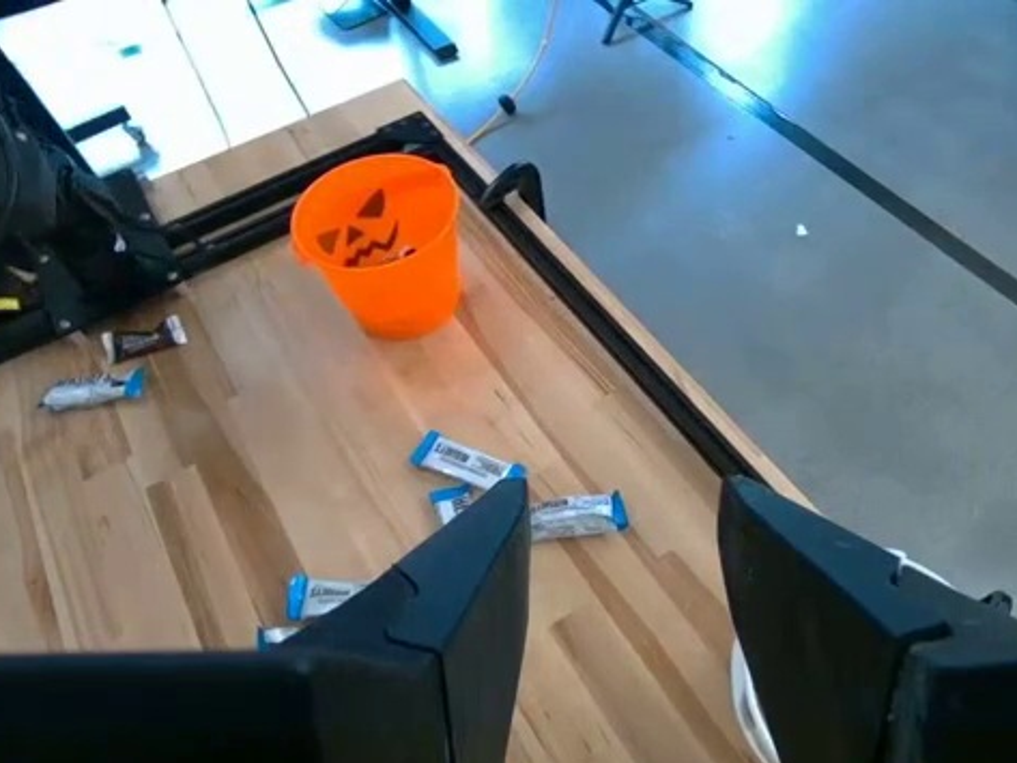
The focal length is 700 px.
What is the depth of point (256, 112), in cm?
235.3
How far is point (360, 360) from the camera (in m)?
0.661
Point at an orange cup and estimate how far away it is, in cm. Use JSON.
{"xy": [375, 213], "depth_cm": 68.4}
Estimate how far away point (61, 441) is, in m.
0.622
